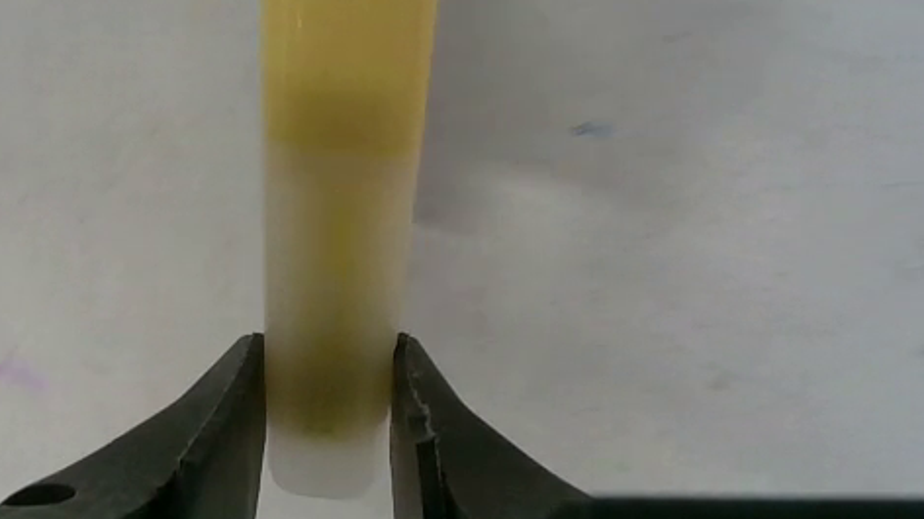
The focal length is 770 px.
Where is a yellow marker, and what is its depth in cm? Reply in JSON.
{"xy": [331, 255], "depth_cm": 11.9}
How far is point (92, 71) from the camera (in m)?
0.214
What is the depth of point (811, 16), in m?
0.158
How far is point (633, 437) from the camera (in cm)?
21.9
